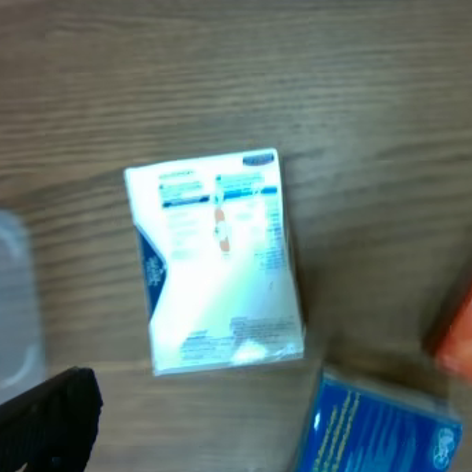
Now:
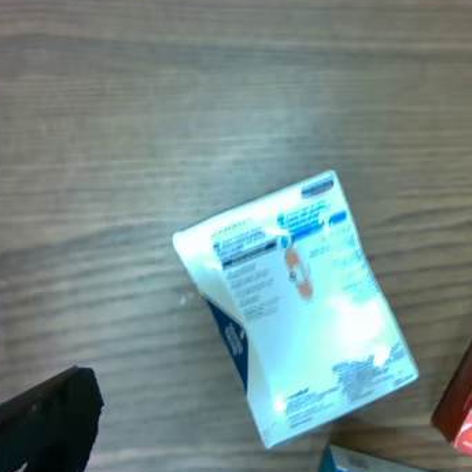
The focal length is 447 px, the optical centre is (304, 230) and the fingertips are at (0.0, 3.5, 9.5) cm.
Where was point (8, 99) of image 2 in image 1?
[41, 56]
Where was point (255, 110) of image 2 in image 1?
[251, 55]
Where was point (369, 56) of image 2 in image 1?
out of view
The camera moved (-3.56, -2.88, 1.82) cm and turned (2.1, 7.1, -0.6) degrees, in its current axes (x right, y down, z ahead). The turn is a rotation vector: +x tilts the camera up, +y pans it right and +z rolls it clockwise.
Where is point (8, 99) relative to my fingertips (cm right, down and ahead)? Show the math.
Match in image 1: (41, 56)
Lens distortion: small
Without the rotation = (41, 56) rotated by (-2.1, -7.1, 0.6) degrees = (-33, 57)
Shift in y = 57 - 99 = -42 px
Pixels from centre = 57 - 230 = -173 px
Depth = (focal length · move down - pixels from centre · move ahead) / shift = (447 · (-2.88) - (-173) · 1.82) / (-42) = (-1287.36 - (-314.86)) / (-42) = -972.5 / (-42) = 23.2 cm
Right of the camera ≈ -15.6 cm
Down from the camera ≈ -6.9 cm
From the fingertips = (right, down, depth) - fingertips = (-15.6, -6.9, 23.2) - (0.0, 3.5, 9.5) = (-15.6, -10.4, 13.7) cm
Between the fingers? no
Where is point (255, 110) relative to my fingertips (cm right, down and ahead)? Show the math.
Match in image 1: (251, 55)
Lens distortion: small
Without the rotation = (251, 55) rotated by (-2.1, -7.1, 0.6) degrees = (197, 69)
Shift in x = 197 - 255 = -58 px
Pixels from centre = 197 - 304 = -107 px
Depth = (focal length · move right - pixels from centre · move ahead) / shift = (447 · (-3.56) - (-107) · 1.82) / (-58) = (-1591.32 - (-194.74)) / (-58) = -1396.58 / (-58) = 24.1 cm
Right of the camera = (x - centre x) · depth / focal length = (255 - 304) · 24.1 / 447 = -2.6 cm
Down from the camera = (y - centre y) · depth / focal length = (110 - 230) · 24.1 / 447 = -6.5 cm
From the fingertips = (right, down, depth) - fingertips = (-2.6, -6.5, 24.1) - (0.0, 3.5, 9.5) = (-2.6, -10.0, 14.6) cm
Between the fingers? no
